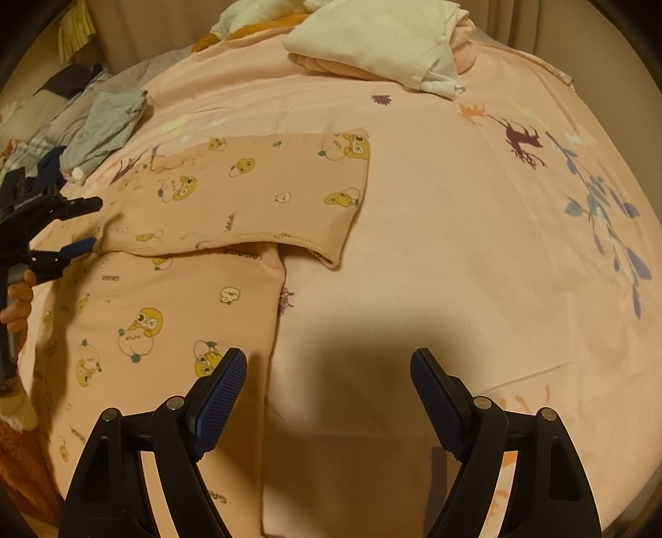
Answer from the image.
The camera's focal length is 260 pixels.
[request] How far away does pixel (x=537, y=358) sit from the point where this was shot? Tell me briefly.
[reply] About 5in.
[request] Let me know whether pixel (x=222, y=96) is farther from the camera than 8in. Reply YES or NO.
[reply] YES.
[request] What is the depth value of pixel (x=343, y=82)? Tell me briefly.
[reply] Somewhere near 11in.
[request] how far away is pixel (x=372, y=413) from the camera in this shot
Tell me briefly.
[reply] Close to 5in.
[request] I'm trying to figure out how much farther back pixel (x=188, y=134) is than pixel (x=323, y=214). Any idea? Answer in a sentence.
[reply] My estimate is 5in.
